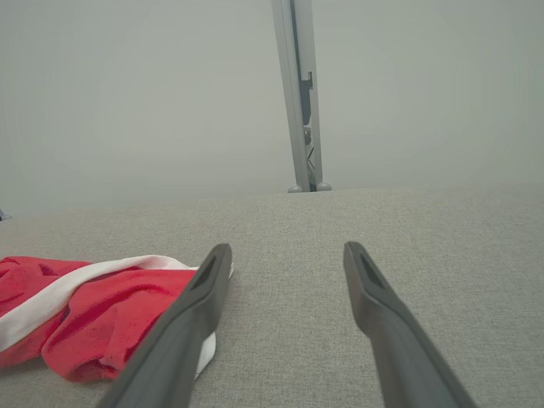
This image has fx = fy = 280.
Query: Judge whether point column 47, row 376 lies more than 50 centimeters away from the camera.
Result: no
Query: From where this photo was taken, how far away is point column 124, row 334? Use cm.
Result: 16.4
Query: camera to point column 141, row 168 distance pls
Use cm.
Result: 77.9
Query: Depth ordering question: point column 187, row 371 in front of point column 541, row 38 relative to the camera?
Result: yes
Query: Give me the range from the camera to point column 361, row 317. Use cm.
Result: 8.2
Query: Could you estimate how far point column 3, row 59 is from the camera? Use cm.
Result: 67.7
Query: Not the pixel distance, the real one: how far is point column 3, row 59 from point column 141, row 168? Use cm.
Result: 38.2
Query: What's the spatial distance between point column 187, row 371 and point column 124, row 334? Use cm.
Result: 12.6
